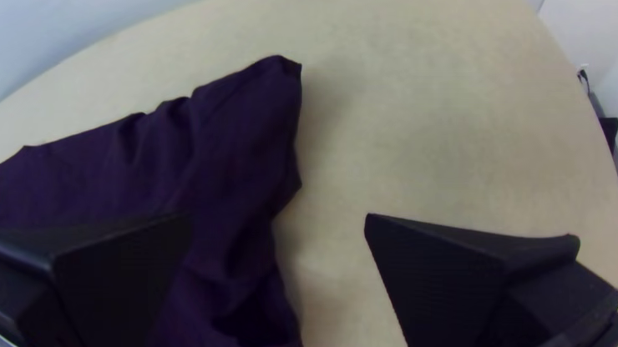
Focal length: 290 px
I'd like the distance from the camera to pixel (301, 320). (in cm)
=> 18.5 cm
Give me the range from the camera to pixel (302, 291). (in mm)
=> 193 mm
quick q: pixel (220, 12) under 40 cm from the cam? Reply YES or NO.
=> YES
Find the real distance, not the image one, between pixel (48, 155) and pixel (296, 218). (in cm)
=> 34.0 cm
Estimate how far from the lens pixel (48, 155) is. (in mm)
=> 262 mm
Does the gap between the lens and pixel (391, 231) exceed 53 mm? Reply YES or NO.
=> YES
